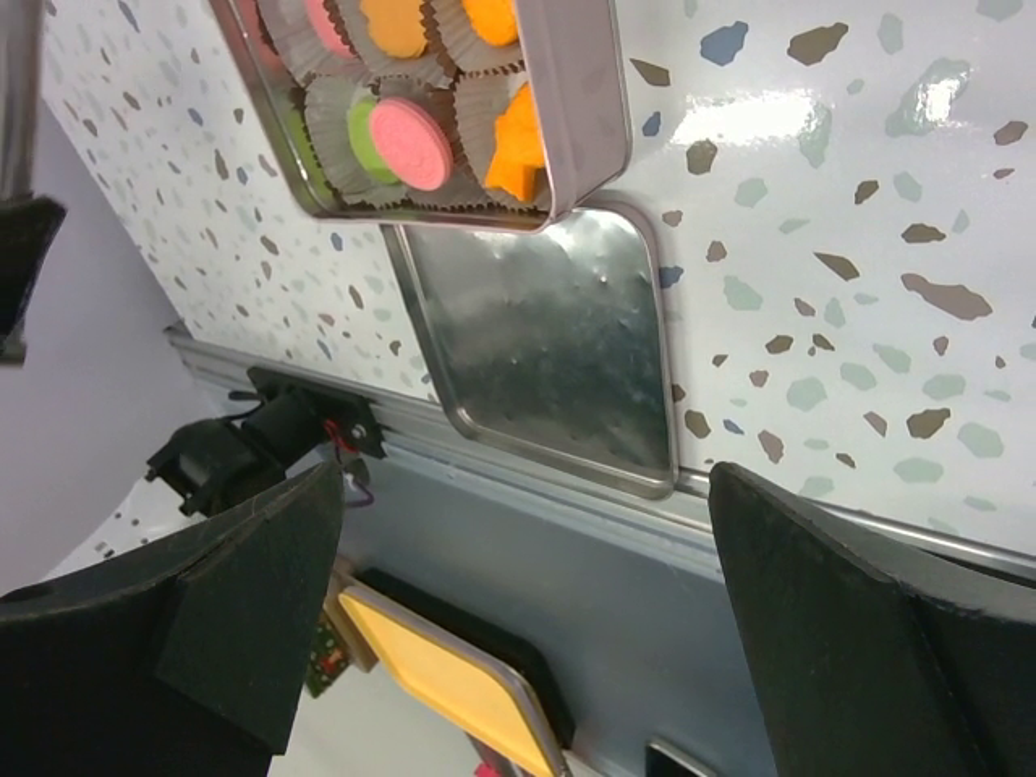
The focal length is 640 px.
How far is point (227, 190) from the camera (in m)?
0.503
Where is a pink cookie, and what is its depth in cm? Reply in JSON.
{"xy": [411, 144], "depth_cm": 28.8}
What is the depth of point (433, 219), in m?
0.297
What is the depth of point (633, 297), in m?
0.319
